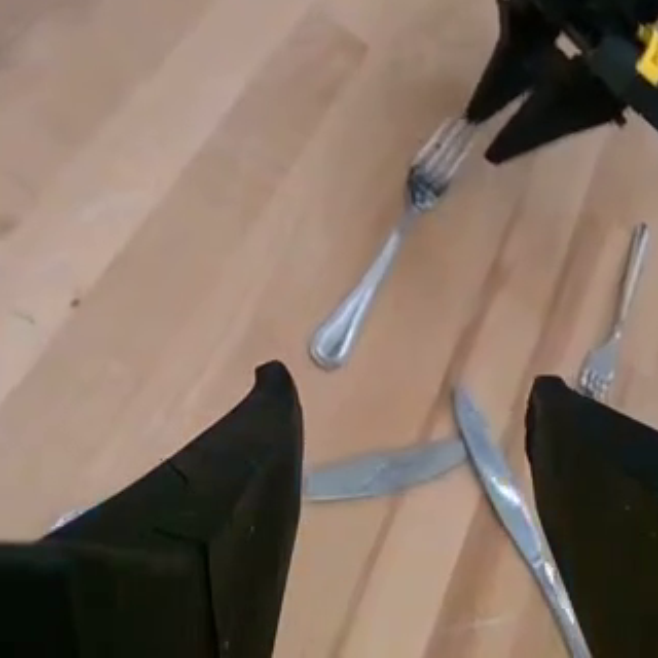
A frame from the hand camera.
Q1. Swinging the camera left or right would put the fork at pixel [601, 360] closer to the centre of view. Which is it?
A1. right

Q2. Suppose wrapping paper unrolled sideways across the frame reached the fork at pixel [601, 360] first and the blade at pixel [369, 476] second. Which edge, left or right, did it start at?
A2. right

